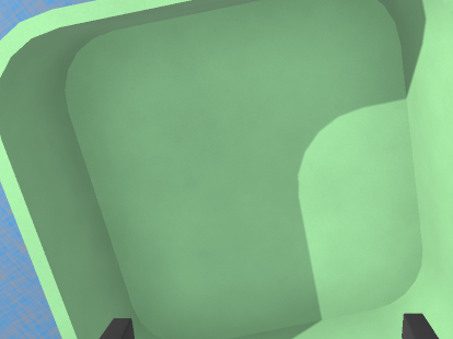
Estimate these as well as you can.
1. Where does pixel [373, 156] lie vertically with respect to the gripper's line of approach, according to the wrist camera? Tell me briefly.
That's 13 mm up, gripper frame.
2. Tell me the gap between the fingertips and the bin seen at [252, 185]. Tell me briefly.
About 140 mm.
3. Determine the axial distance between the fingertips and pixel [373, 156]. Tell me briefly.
Approximately 144 mm.
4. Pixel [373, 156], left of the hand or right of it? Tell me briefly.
Right.
